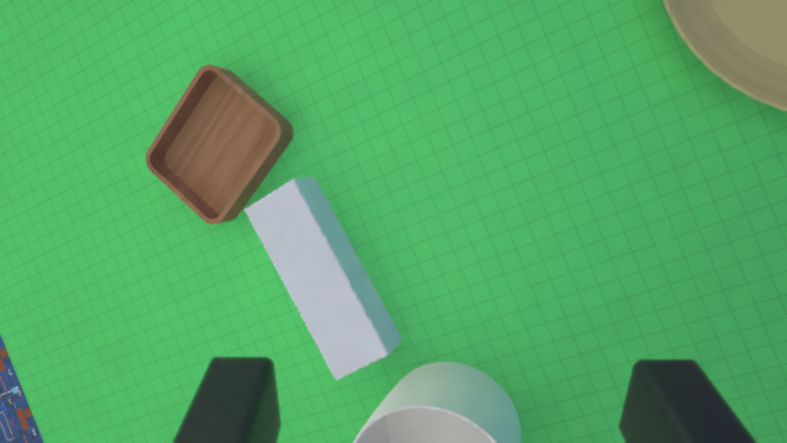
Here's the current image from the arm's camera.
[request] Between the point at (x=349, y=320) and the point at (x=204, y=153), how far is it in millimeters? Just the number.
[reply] 135
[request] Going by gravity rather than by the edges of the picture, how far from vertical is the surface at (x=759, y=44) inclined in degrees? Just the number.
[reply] 89
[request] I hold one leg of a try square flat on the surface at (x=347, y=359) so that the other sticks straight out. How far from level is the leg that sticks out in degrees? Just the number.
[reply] 90
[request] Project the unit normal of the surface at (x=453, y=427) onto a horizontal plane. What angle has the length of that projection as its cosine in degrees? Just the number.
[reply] 90
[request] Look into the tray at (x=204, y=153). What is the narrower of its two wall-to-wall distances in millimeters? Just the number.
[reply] 56
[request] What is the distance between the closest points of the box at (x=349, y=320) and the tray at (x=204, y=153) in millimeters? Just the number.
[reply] 12
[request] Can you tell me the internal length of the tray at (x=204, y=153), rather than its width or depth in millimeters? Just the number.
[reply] 68
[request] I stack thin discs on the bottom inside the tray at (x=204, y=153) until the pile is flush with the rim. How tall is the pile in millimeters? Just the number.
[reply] 13
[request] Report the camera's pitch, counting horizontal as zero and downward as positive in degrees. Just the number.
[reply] 73
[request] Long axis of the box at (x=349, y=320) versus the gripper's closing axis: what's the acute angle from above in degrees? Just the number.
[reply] 60
